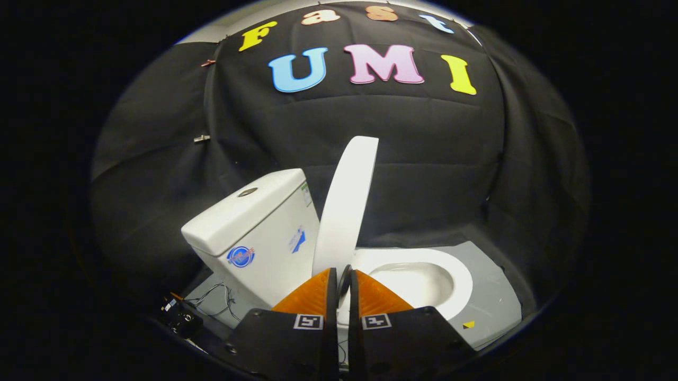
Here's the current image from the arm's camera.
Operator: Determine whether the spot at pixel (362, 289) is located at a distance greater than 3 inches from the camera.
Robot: yes
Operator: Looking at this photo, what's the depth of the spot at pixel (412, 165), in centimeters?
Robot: 75.8 centimeters
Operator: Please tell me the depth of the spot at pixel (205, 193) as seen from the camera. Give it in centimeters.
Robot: 81.9 centimeters
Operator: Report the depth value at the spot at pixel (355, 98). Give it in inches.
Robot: 25.6 inches
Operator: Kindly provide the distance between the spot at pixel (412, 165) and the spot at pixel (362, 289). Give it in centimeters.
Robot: 76.4 centimeters
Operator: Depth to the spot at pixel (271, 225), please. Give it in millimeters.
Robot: 303 millimeters
